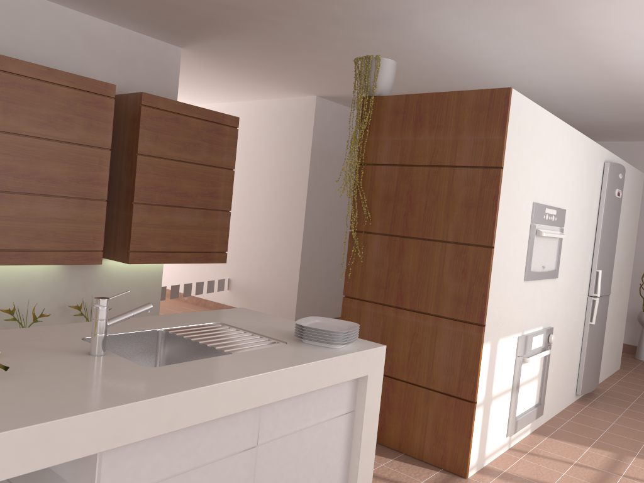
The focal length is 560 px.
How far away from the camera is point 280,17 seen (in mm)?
3538

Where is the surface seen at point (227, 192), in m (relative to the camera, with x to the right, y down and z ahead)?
(-0.77, -0.40, 4.54)

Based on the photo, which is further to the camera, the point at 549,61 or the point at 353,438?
the point at 549,61

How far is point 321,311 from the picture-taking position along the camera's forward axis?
6256mm

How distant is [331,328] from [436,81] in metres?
3.27

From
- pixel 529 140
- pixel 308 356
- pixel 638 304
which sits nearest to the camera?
pixel 308 356

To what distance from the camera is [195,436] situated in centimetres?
152

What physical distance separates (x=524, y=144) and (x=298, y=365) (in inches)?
75.0

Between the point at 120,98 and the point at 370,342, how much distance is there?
2844 mm

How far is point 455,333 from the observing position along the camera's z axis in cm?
292

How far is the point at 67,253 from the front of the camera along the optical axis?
3.56 metres

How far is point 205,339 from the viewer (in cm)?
200

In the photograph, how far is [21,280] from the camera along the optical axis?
12.2 ft

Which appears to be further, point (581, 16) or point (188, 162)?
point (188, 162)

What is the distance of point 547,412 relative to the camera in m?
3.87

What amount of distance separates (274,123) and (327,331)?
4.49 meters

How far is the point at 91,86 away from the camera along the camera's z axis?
3566mm

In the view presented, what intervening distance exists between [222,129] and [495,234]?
2470 millimetres

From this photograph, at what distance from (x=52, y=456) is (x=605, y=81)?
444 cm

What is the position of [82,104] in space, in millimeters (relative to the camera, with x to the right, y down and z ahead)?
(-1516, -871, 3534)

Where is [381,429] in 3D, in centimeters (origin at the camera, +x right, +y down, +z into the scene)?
(34, 108, 319)

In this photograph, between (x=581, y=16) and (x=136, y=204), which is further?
(x=136, y=204)

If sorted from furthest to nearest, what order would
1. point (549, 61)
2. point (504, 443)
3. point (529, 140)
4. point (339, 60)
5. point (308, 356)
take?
point (339, 60)
point (549, 61)
point (504, 443)
point (529, 140)
point (308, 356)
